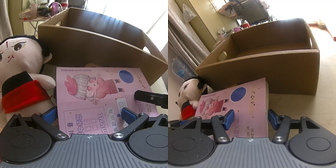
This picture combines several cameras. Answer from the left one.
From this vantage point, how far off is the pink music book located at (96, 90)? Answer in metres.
About 0.152 metres.
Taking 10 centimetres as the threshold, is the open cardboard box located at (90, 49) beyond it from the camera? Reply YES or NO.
YES.
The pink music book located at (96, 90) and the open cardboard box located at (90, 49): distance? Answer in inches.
About 4.1 inches.
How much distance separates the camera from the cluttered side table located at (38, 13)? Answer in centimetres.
About 68.7 centimetres.
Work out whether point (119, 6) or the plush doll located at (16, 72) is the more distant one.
Point (119, 6).
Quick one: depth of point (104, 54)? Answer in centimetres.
About 21.1 centimetres.
